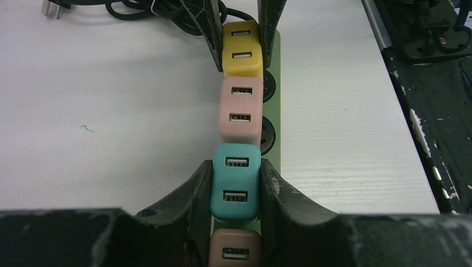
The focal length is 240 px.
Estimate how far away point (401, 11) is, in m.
0.265
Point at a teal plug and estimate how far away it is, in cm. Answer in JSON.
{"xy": [236, 158], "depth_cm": 12.9}
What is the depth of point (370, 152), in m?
0.209
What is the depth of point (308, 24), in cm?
27.9
